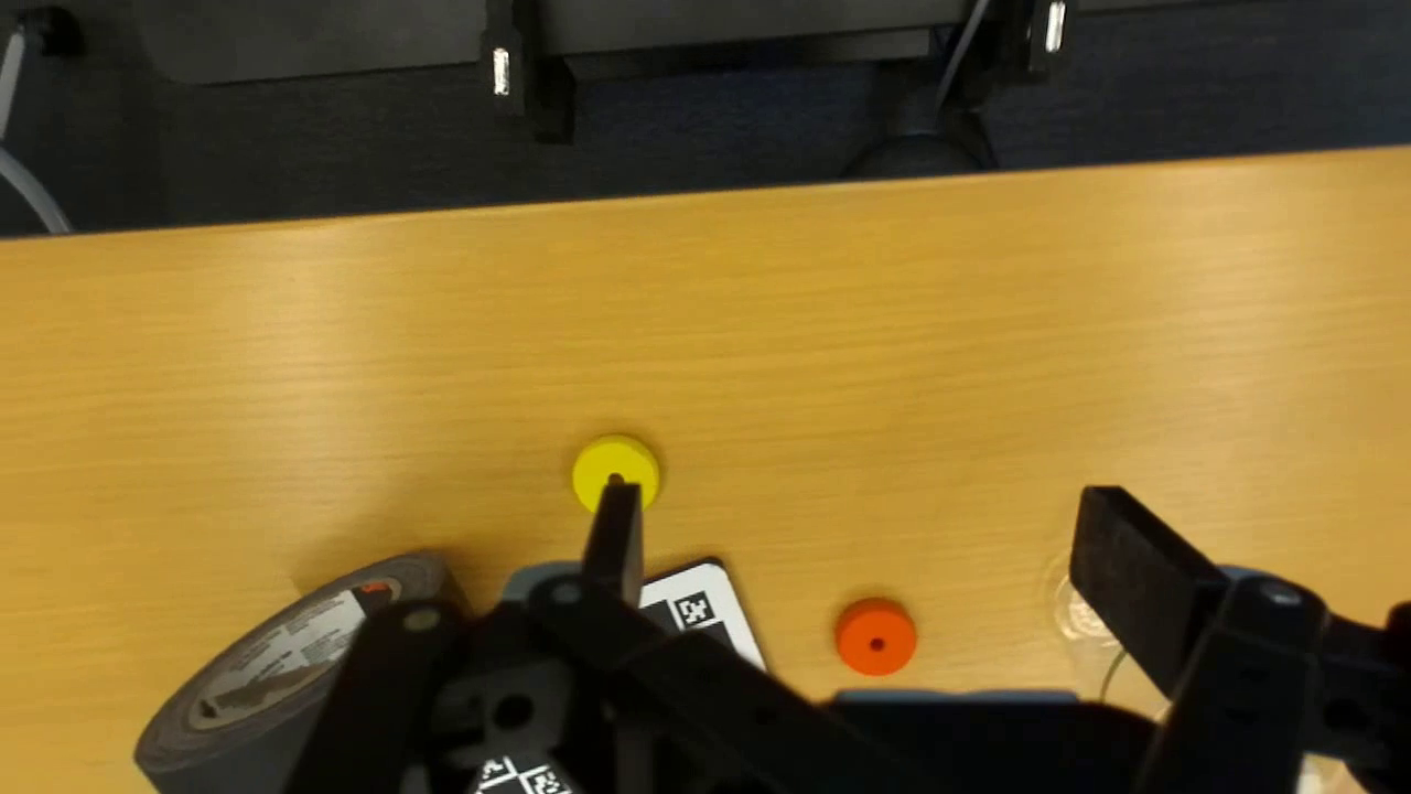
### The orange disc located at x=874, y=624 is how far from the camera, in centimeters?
Around 36.6 centimeters.

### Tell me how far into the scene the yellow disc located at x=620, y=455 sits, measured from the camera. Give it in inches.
Around 13.6 inches.

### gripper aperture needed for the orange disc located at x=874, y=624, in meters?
Around 0.036 meters.

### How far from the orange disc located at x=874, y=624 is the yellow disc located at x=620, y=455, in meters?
Around 0.139 meters.

